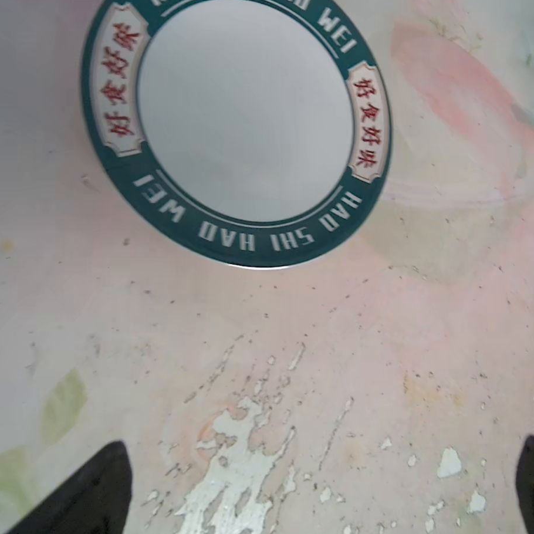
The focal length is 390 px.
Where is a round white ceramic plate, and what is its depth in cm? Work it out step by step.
Location: (237, 98)
Edge pixels: (121, 192), (351, 23)
Apparent size = √((351 - 121)² + (192 - 23)²) = 285 px
Real size ≈ 17.6 cm
Depth = focal length · real size / apparent size = 390 · 17.6 / 285 = 24.1 cm
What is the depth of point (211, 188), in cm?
22.7
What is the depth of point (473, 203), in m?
0.32
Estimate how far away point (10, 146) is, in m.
0.20
